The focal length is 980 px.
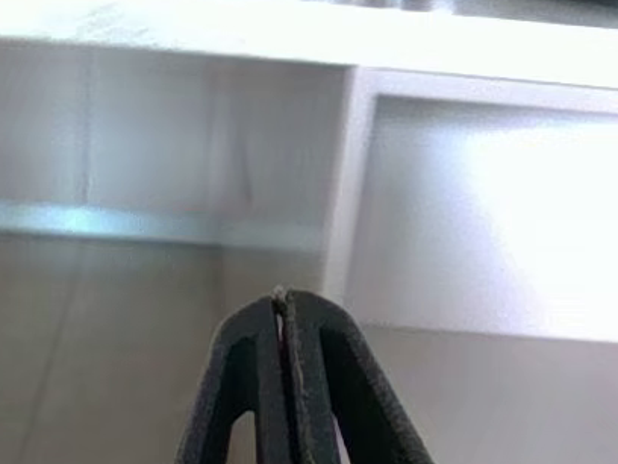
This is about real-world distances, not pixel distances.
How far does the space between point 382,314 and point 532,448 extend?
0.931ft

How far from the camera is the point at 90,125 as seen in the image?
254.6 cm

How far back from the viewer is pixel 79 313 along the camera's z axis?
215.9cm

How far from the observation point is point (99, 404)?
178.6cm

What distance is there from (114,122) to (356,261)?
157.3 centimetres

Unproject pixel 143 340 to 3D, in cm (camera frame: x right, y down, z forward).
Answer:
(-36.0, 23.5, 207.8)

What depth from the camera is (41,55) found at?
8.080 feet

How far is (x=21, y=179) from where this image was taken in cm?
257.8

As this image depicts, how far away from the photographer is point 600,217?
1.12 m

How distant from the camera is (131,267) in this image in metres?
2.45

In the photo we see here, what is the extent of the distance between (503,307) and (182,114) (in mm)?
1563

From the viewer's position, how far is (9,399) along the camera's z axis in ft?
5.79

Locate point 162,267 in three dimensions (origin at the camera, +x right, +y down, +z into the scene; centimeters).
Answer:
(-37.5, 9.2, 247.3)

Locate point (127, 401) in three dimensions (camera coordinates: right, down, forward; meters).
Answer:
(-0.345, 0.322, 1.812)

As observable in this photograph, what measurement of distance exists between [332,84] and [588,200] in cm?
49.5

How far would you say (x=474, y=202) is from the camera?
43.42 inches

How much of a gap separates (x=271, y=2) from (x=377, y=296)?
52.7 centimetres

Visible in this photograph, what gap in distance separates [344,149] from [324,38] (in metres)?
0.08
